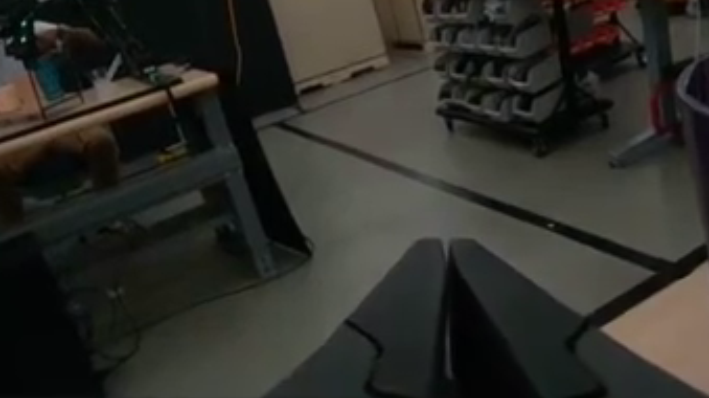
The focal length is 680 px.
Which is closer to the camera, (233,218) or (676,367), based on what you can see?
(676,367)

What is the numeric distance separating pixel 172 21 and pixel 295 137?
99.0 centimetres

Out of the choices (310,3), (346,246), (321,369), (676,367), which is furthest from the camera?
(310,3)

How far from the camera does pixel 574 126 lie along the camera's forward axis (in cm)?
312.1

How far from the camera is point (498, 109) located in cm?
318.5

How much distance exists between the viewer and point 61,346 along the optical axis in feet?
7.01

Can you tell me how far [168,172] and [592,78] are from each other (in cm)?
203.5

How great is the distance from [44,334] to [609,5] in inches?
112.94

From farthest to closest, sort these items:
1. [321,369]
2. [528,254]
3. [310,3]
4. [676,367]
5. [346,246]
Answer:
[310,3] → [346,246] → [528,254] → [676,367] → [321,369]

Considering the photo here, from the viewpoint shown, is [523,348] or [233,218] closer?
[523,348]

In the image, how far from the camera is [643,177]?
2.50 metres

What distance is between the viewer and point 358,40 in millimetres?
5061

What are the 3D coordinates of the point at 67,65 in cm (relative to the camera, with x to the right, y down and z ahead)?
(-115.3, -54.1, 277.1)

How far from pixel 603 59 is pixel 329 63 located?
2242mm

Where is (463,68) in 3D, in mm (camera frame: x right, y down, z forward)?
(571, -686, 3480)

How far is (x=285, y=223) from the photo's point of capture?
2725 millimetres

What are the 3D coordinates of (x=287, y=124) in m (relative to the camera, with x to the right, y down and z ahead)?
(-0.436, -0.498, 4.506)

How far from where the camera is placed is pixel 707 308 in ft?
1.08

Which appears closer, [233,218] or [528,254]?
[528,254]

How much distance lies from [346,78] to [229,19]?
1.11 meters

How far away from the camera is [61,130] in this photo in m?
2.28

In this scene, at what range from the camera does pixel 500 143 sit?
10.472ft

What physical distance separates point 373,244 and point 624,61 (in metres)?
2.09
